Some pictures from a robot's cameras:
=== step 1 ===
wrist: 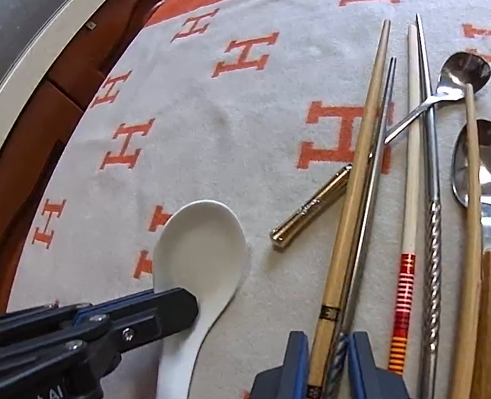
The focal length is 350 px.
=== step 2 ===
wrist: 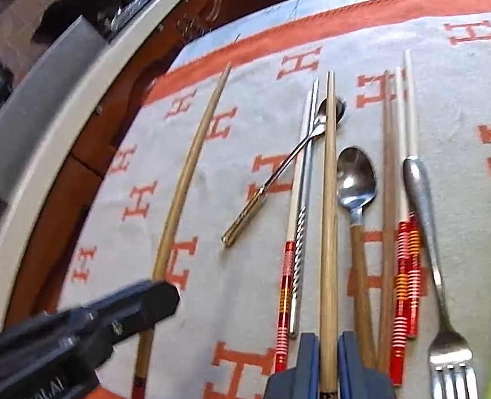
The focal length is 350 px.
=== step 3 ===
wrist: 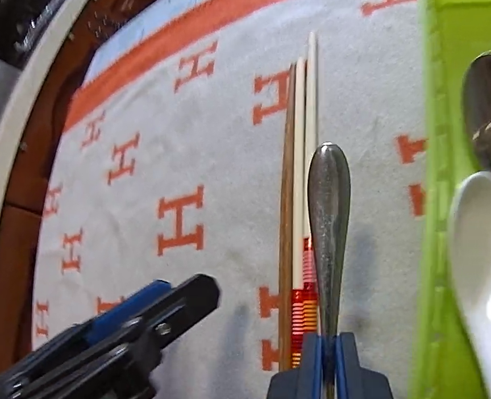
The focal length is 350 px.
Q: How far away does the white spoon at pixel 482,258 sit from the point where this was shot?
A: 112 millimetres
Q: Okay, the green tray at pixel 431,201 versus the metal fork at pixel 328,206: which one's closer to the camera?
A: the green tray
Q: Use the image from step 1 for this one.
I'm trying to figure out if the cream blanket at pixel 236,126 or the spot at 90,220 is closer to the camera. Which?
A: the cream blanket at pixel 236,126
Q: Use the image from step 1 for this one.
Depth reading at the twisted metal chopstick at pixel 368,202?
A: 136 millimetres
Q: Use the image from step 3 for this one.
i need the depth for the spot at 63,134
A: 472 millimetres
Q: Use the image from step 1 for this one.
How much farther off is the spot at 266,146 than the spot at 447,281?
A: 76 millimetres
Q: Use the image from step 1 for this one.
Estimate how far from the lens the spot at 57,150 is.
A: 394 millimetres
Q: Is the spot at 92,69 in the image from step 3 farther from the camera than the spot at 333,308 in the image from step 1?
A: yes
